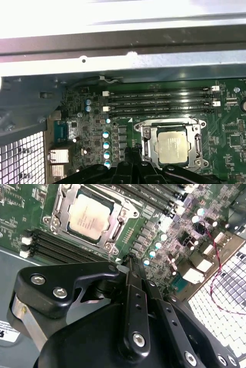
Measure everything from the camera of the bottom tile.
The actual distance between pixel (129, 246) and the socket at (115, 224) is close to 3.7 cm.
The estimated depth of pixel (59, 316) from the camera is 7.3 cm.
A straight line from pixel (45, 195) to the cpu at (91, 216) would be 5.7 cm long.
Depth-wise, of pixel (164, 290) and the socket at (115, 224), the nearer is the socket at (115, 224).
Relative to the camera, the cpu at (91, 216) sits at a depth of 17.9 cm.
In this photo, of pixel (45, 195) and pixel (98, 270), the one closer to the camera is pixel (98, 270).
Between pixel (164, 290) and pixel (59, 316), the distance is 20.0 cm.
